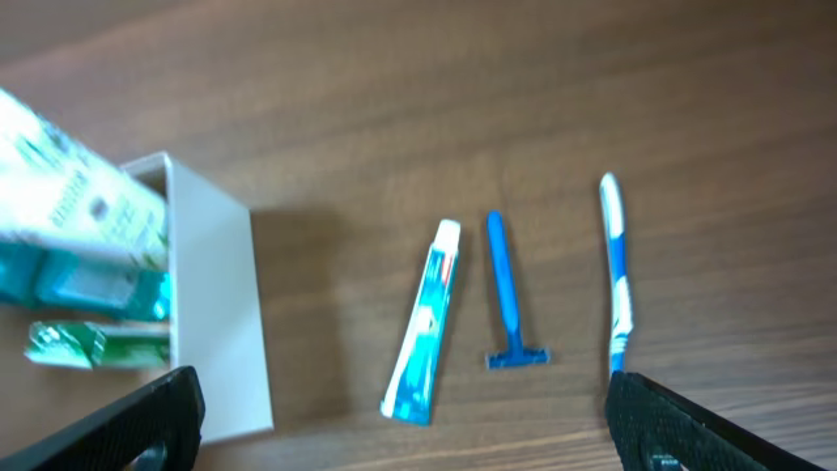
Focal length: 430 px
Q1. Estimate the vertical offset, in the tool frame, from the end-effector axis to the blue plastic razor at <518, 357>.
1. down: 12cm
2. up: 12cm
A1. 1

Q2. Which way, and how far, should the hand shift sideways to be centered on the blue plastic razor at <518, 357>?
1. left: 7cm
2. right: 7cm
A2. 2

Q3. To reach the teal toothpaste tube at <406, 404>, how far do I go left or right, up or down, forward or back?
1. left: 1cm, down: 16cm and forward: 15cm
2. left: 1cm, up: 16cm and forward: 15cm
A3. 1

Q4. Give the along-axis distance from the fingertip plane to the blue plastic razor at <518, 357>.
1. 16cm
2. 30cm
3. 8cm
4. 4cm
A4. 1

